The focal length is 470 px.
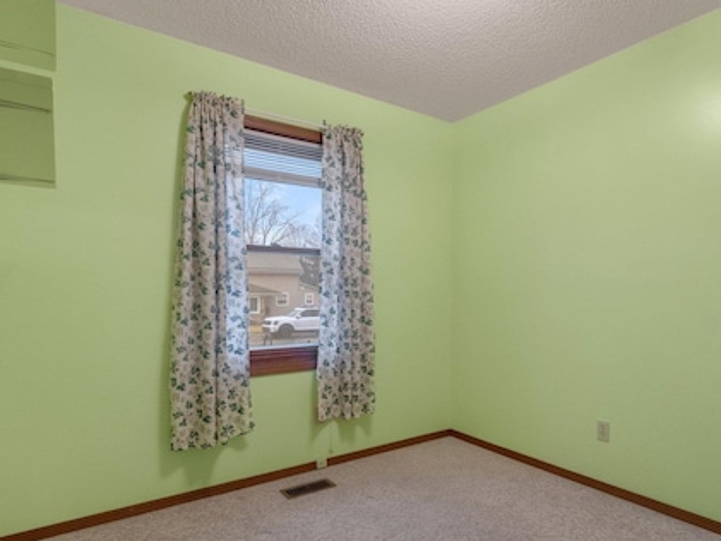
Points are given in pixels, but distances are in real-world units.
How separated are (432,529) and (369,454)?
1104 mm

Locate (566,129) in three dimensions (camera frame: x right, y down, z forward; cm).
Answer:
(132, -90, 294)

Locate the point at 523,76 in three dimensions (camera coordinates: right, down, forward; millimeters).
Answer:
(1062, -1250, 3015)

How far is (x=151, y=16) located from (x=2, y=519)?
2506mm

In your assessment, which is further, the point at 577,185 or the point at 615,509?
the point at 577,185

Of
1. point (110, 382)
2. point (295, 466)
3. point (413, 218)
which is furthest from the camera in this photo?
point (413, 218)

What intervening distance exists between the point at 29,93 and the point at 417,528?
228 cm

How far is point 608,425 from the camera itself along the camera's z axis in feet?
8.53

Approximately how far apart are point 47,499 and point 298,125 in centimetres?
242

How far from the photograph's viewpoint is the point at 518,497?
8.51ft

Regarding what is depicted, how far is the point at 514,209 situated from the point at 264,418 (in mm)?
2182

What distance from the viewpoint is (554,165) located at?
9.89 ft

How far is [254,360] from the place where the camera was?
297cm

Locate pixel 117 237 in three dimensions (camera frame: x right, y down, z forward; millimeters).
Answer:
(-1236, -165, 2596)

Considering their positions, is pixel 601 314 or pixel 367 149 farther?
pixel 367 149

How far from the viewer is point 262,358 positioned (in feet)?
9.85

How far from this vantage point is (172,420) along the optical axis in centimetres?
262

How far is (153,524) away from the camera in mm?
2458

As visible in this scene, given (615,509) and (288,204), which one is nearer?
(615,509)

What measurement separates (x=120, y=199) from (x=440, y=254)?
2.23m

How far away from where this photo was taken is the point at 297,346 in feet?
10.4

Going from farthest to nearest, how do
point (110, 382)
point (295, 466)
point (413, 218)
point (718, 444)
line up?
point (413, 218), point (295, 466), point (110, 382), point (718, 444)

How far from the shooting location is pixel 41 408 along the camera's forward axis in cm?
239
